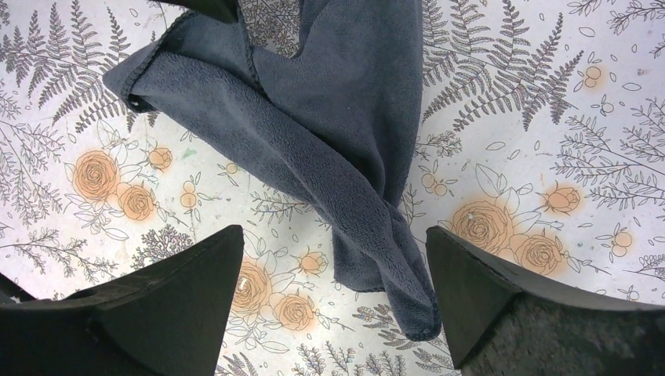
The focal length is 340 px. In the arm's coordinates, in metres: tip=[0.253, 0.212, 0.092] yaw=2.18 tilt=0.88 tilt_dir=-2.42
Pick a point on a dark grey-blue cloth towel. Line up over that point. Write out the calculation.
Dark grey-blue cloth towel: pixel (308, 117)
Spot straight below the gripper: (343, 222)
Error right in the image ≈ -0.023 m
Error up in the image ≈ 0.061 m
Image right, in the arm's axes = (cos(yaw), sin(yaw)) = (cos(2.18), sin(2.18)) = (-0.572, 0.820)
Image up, in the arm's axes = (-sin(yaw), cos(yaw)) = (-0.820, -0.572)
Move = error right × image right + error up × image up = -0.023 × (-0.572, 0.820) + 0.061 × (-0.820, -0.572) = (-0.037, -0.054) m
Goal = tip + move = (0.253, 0.212) + (-0.037, -0.054) = (0.216, 0.158) m
Length of the move = √((-0.037)² + (-0.054)²) = 0.065 m
Lined up already (within 0.02 m)? 0.065 ≥ 0.02, so no
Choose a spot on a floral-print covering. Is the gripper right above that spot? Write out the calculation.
Floral-print covering: pixel (541, 66)
Spot straight below the gripper: (343, 222)
Error right in the image ≈ 0.124 m
Error up in the image ≈ 0.100 m
Image right, in the arm's axes = (cos(yaw), sin(yaw)) = (cos(2.18), sin(2.18)) = (-0.572, 0.820)
Image up, in the arm's axes = (-sin(yaw), cos(yaw)) = (-0.820, -0.572)
Move = error right × image right + error up × image up = 0.124 × (-0.572, 0.820) + 0.100 × (-0.820, -0.572) = (-0.153, 0.044) m
Goal = tip + move = (0.253, 0.212) + (-0.153, 0.044) = (0.100, 0.256) m
Length of the move = √((-0.153)² + 0.044²) = 0.159 m
Lined up (within 0.02 m)? 0.159 ≥ 0.02, so no
